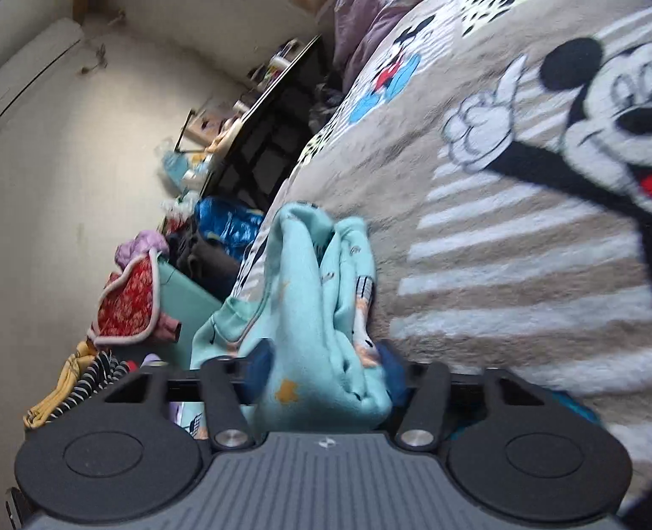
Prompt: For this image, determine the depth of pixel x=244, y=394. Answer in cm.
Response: 8.2

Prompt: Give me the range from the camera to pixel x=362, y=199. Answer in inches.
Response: 10.6

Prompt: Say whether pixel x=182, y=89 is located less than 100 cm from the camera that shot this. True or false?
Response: false

